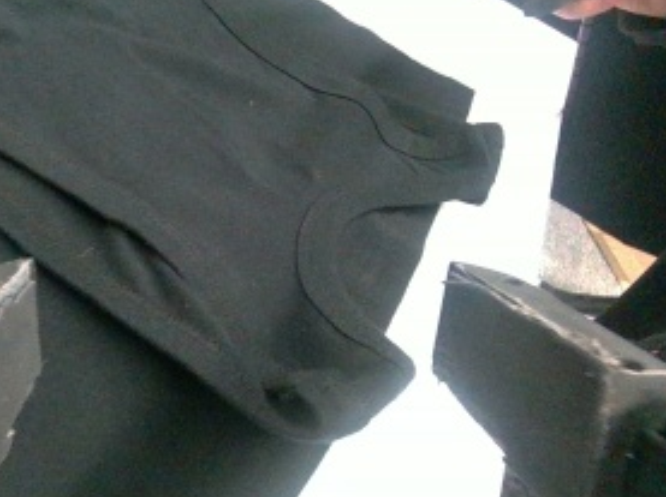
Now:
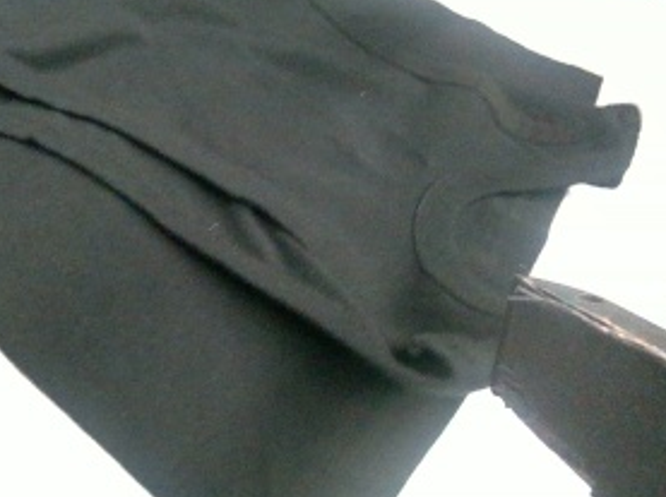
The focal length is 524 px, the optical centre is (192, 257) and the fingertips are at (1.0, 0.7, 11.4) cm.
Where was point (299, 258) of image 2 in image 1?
[175, 289]
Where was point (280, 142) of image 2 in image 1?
[162, 156]
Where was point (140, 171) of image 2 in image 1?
[5, 189]
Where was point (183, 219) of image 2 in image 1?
[52, 245]
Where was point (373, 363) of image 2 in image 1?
[244, 411]
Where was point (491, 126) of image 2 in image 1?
[375, 139]
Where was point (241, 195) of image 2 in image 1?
[117, 218]
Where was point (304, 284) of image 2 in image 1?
[177, 320]
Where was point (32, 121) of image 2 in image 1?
out of view
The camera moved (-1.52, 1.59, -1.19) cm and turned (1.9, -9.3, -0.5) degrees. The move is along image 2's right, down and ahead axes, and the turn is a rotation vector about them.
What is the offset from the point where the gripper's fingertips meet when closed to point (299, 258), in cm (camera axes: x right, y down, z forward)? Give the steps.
Match in image 1: (175, 289)
Lens distortion: small
Without the rotation = (175, 289) rotated by (-1.9, 9.3, 0.5) degrees = (260, 307)
Parallax in y = 307 − 258 = 49 px
Pixels from centre = 307 − 257 = 50 px
Depth = (focal length × move down − pixels from centre × move ahead) / parallax = (524 × 1.59 − 50 × (-1.19)) / 49 = (833.16 − (-59.5)) / 49 = 892.66 / 49 = 18.2 cm
Right of the camera = (x − centre x) × depth / focal length = (299 − 192) × 18.2 / 524 = 3.7 cm
Down from the camera = (y − centre y) × depth / focal length = (258 − 257) × 18.2 / 524 = 0.0 cm
From the fingertips = (right, down, depth) − fingertips = (3.7, 0.0, 18.2) − (1.0, 0.7, 11.4) = (2.7, -0.7, 6.8) cm
Is that point where the fingertips would close? no
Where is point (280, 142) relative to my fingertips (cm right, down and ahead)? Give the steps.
Match in image 1: (162, 156)
Lens distortion: small
Without the rotation = (162, 156) rotated by (-1.9, 9.3, 0.5) degrees = (248, 174)
Parallax in x = 248 − 280 = -32 px
Pixels from centre = 248 − 192 = 56 px
Depth = (focal length × move right − pixels from centre × move ahead) / parallax = (524 × (-1.52) − 56 × (-1.19)) / (-32) = (-796.48 − (-66.64)) / (-32) = -729.84 / (-32) = 22.8 cm
Right of the camera = (x − centre x) × depth / focal length = (280 − 192) × 22.8 / 524 = 3.8 cm
Down from the camera = (y − centre y) × depth / focal length = (142 − 257) × 22.8 / 524 = -5.0 cm
From the fingertips = (right, down, depth) − fingertips = (3.8, -5.0, 22.8) − (1.0, 0.7, 11.4) = (2.8, -5.7, 11.4) cm
Is that point where the fingertips would close? no
